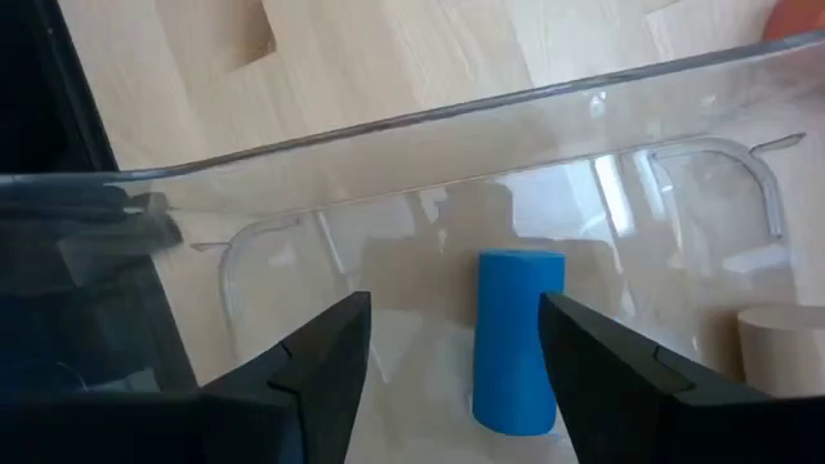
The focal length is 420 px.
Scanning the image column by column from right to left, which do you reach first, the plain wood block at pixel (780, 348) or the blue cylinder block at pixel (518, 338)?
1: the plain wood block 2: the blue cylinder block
1
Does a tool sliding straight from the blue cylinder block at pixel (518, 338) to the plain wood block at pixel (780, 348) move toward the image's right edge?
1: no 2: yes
2
